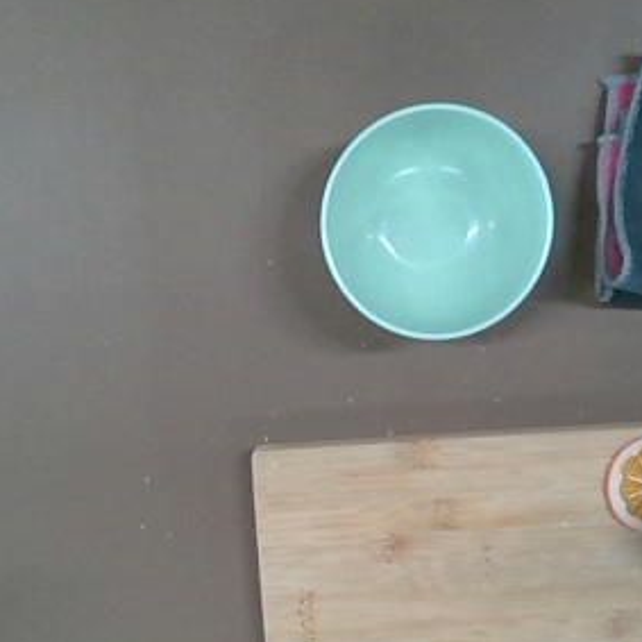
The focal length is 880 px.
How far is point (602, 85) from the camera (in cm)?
49.1
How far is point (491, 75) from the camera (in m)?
0.491
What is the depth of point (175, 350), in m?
0.513
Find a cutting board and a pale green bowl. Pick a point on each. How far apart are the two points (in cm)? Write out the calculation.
Cutting board: pixel (445, 575), depth ≈ 51.8 cm
Pale green bowl: pixel (436, 200), depth ≈ 48.9 cm
Gap across the image ≈ 21.5 cm
Depth gap = 51.8 - 48.9 = 2.9 cm
Straight-line distance = √(gap across the image² + depth gap²) = √(21.5² + 2.9²) = 21.7 cm
